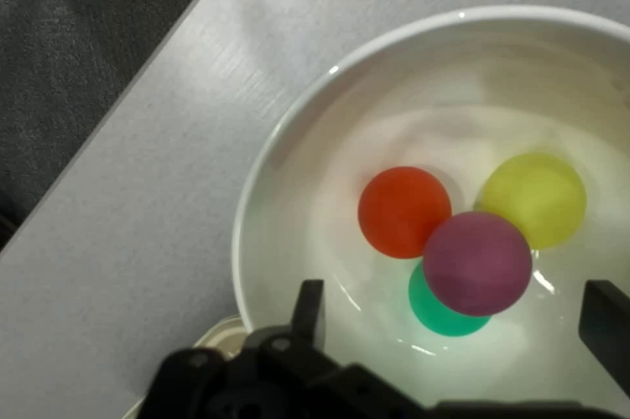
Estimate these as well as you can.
Operator: If you extend the line from the yellow ball located at <537, 200> through the red-orange ball located at <404, 212> beyond the red-orange ball located at <404, 212>, does it keep heading left or right horizontally?
Robot: left
Operator: Calling sorted(objects, key=lambda o: o.y) on pixel coordinates with y pointing down, which is last, the purple ball located at <477, 263> or the yellow ball located at <537, 200>?
Robot: the purple ball
Operator: A guess about which side of the yellow ball located at <537, 200> the red-orange ball located at <404, 212> is on turned out incorrect. Which side was guessed, right or left?
Robot: right
